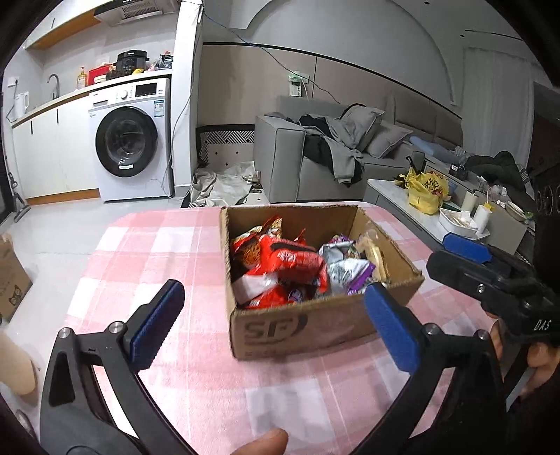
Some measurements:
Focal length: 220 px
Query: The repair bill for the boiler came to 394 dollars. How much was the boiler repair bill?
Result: The boiler repair bill was 394 dollars.
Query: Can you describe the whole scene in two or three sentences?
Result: An open brown box filled with shiny, colourful packets sits on a pink checked surface, with black gripper parts on either side of it. Behind it are a white front-loading appliance under a counter and a grey sofa with clothes piled on it. More household items are spread over a grey surface on the right.
Query: Tell me the distance between the camera and the washing machine at (132, 140). [m]
Result: approximately 1.32 meters
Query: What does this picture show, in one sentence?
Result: A black gripper with blue pads reaches toward an open cardboard box of colourful packets in a living space.
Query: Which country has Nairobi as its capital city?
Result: Nairobi is the capital of Kenya.
